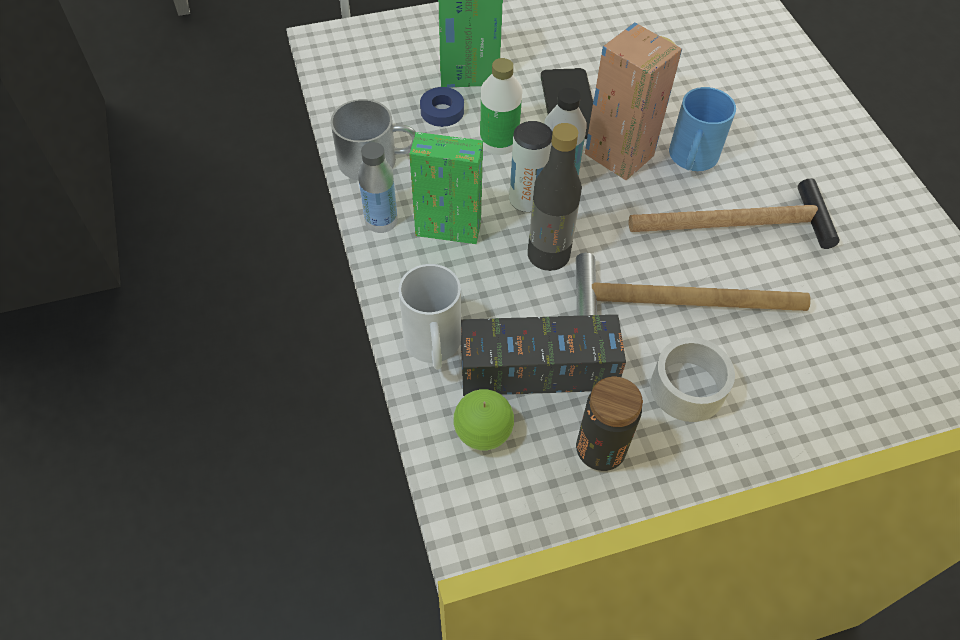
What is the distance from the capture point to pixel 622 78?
3.720 feet

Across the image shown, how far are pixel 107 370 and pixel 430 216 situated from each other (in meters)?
1.273

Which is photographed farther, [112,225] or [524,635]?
[112,225]

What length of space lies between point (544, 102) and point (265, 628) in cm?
118.9

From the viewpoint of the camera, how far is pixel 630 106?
3.794 ft

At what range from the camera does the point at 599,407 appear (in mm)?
906

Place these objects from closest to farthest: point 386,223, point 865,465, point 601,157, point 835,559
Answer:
point 865,465 → point 835,559 → point 386,223 → point 601,157

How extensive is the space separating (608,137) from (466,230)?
256mm

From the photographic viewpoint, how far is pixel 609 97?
117.4 centimetres

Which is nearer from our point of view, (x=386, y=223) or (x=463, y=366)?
(x=463, y=366)

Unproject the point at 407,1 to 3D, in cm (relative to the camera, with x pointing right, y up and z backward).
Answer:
(-24.6, 108.1, -287.8)

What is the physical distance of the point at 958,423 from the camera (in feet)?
3.439

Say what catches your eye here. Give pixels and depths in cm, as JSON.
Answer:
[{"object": "mug", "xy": [362, 127], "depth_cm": 127.6}, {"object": "can", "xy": [528, 161], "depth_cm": 113.4}]

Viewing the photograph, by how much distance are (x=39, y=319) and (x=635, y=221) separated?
165.1 cm

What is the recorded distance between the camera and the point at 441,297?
1.082 metres

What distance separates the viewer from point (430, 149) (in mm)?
1065

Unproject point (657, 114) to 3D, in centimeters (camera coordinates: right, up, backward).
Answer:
(25.0, 29.0, -119.6)

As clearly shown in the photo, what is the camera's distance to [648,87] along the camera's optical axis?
1113mm
